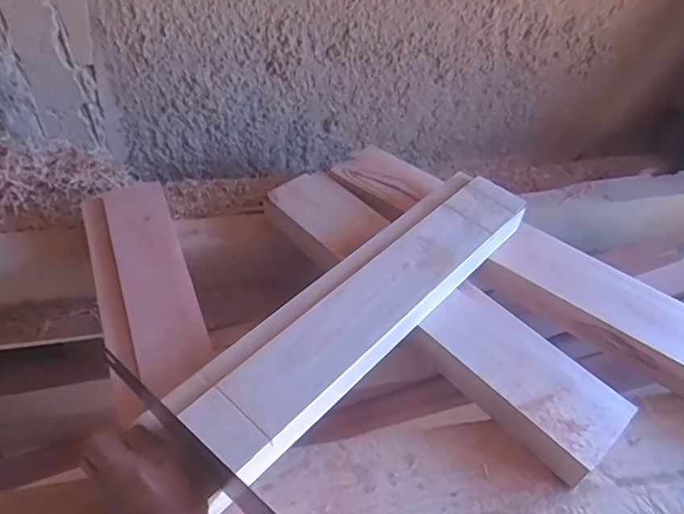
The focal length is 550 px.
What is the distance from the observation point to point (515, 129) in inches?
43.53

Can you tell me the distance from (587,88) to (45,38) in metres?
0.928

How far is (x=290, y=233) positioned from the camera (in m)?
0.792

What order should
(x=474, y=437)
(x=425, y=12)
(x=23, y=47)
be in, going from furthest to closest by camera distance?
(x=425, y=12) → (x=23, y=47) → (x=474, y=437)

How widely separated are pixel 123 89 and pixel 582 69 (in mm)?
809

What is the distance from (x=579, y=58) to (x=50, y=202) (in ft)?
3.064

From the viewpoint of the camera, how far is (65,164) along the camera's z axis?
0.854 meters

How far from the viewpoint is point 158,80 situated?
0.870 m

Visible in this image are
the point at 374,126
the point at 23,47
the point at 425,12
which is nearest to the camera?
the point at 23,47

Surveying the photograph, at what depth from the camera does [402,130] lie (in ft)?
3.407

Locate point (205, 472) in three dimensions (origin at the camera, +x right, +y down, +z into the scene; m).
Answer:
(-0.118, 0.185, 0.474)

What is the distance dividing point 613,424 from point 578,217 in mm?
444

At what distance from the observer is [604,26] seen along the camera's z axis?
0.961 meters

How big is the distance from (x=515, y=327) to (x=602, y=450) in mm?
164

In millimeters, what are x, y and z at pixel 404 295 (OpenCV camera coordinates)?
(73, 45, 633)

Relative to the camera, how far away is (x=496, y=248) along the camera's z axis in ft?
2.408

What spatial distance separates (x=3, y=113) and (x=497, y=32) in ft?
2.594

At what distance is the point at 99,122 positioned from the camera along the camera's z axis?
901 mm

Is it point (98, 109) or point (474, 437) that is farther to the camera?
point (98, 109)

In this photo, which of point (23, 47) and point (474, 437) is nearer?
point (474, 437)

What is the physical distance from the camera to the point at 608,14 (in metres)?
0.947

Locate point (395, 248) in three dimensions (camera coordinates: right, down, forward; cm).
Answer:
(6.5, -1.0, 66.5)

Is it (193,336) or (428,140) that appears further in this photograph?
(428,140)
